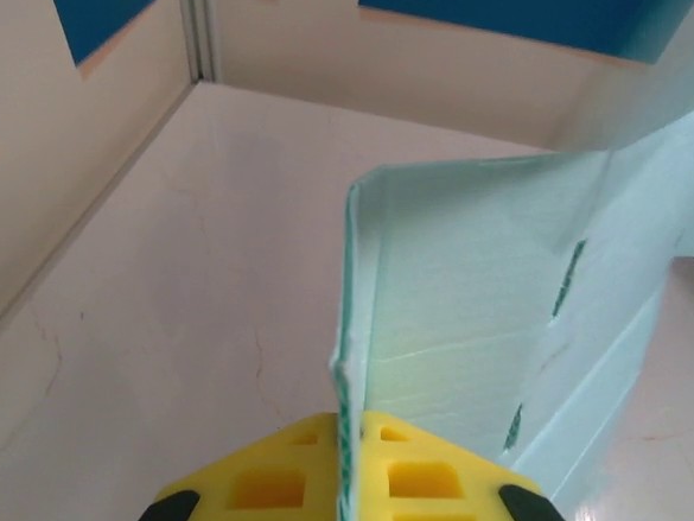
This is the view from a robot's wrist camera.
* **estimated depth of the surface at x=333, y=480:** 66 millimetres
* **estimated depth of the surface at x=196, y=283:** 466 millimetres
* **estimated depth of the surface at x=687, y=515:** 372 millimetres
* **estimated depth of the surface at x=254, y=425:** 379 millimetres
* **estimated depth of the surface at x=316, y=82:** 745 millimetres
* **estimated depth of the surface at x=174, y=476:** 347 millimetres
